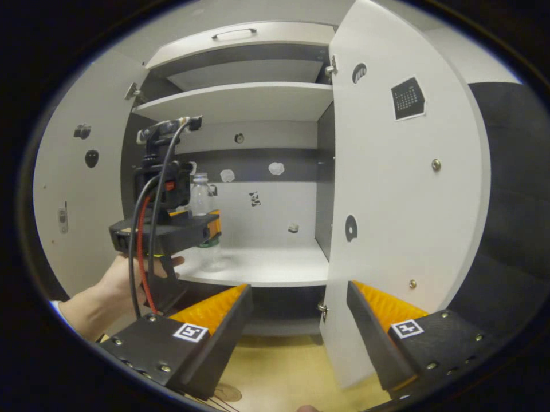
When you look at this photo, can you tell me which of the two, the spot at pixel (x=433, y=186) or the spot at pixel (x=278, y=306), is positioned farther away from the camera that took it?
the spot at pixel (x=278, y=306)
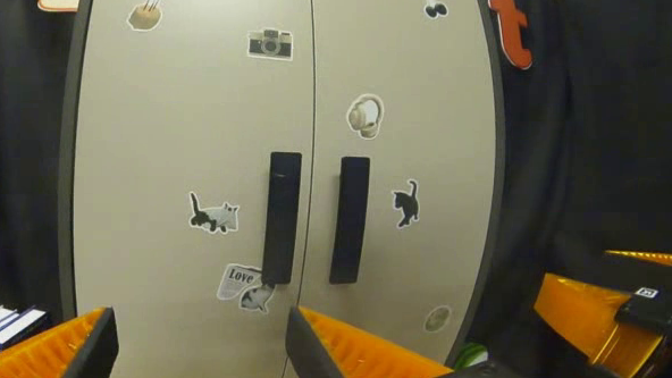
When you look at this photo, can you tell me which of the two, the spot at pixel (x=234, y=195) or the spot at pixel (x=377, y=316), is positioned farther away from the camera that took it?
the spot at pixel (x=377, y=316)
